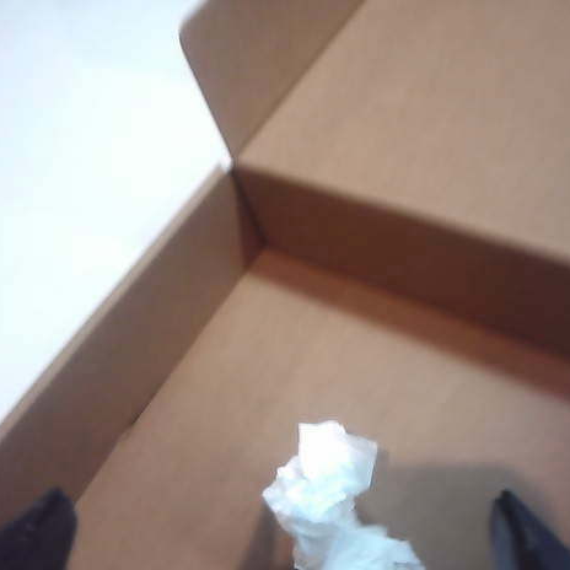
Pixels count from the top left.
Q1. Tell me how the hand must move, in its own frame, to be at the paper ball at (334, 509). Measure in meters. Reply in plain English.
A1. The TCP reaches the paper ball at (334, 509) after a tool-frame translation of 0.008 m right, 0.080 m down and 0.062 m forward.

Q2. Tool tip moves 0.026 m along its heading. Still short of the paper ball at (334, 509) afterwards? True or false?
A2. true

